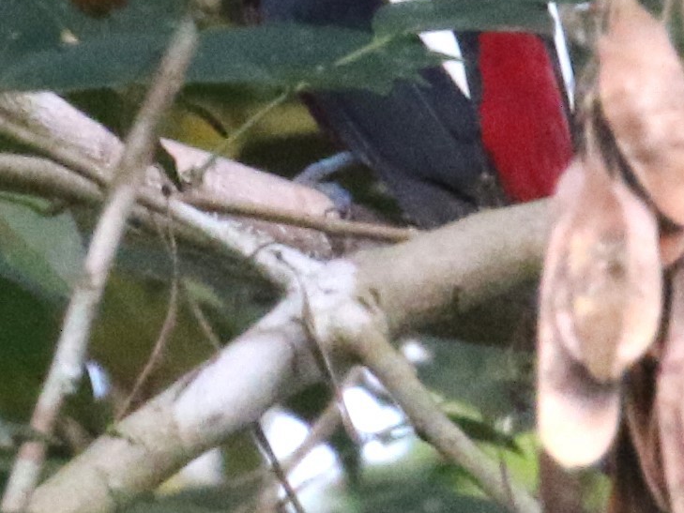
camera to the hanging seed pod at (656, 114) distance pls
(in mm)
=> 929 mm
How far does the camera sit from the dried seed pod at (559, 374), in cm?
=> 92.0 cm
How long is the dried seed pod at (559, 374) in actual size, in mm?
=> 93 mm
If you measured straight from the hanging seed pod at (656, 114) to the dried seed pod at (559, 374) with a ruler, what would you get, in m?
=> 0.087 m
